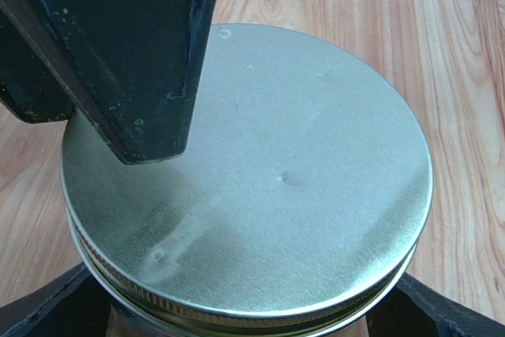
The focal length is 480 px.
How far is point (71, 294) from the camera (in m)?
0.111
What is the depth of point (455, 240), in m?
0.174
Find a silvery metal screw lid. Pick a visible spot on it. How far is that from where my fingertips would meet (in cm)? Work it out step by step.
Where the fingertips would meet: pixel (239, 272), depth ≈ 14.9 cm
Silvery metal screw lid: pixel (246, 239), depth ≈ 9.1 cm
Forward = object depth - fingertip depth = 9.1 - 14.9 = -5.8 cm
Right of the fingertips ≈ 0.2 cm
Down from the fingertips ≈ -1.4 cm
Total distance = √(forward² + right² + down²) = √((-5.8)² + 0.2² + (-1.4)²) = 6.0 cm
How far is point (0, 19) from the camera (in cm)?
8.6
